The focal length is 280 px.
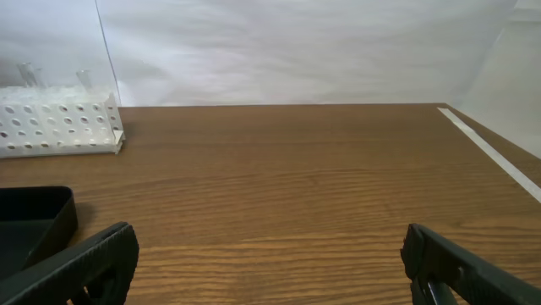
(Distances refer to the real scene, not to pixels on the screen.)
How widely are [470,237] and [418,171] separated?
0.433 ft

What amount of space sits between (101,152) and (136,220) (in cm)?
17.6

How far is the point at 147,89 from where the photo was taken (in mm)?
579

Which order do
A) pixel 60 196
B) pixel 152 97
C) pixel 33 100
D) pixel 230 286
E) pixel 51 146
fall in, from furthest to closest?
1. pixel 152 97
2. pixel 51 146
3. pixel 33 100
4. pixel 60 196
5. pixel 230 286

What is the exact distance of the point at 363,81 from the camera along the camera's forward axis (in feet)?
2.08

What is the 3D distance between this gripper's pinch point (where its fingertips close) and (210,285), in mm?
199

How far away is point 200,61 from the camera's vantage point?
0.56 metres

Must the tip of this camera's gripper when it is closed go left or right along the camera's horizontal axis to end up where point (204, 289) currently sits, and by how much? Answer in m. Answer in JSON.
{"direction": "left", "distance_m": 0.062}

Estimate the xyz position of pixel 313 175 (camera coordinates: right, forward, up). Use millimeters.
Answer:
(66, 419, -31)

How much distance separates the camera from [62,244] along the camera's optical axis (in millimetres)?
279

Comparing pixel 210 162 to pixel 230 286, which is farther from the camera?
pixel 210 162

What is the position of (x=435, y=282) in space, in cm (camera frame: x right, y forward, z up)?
(4.9, 8.0, -3.7)

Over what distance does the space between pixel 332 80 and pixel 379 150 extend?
0.21 m

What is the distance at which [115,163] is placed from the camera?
0.42m

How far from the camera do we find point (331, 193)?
1.269ft

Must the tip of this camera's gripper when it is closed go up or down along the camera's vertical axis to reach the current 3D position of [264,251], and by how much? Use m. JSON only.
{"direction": "down", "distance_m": 0.074}

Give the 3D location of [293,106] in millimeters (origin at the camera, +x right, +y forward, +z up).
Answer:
(56, 634, 111)

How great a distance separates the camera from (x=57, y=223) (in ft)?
0.89

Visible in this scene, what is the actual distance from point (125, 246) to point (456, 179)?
0.48 meters

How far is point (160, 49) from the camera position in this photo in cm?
53.9

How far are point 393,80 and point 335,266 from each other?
1.664ft

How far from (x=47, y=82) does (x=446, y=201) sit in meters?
0.74

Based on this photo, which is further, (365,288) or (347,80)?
(347,80)

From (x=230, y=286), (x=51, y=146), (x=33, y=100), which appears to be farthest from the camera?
(x=51, y=146)

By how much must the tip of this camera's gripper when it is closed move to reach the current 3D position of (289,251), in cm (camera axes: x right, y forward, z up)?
(2.2, 20.3, -7.5)

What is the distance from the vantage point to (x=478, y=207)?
377 mm
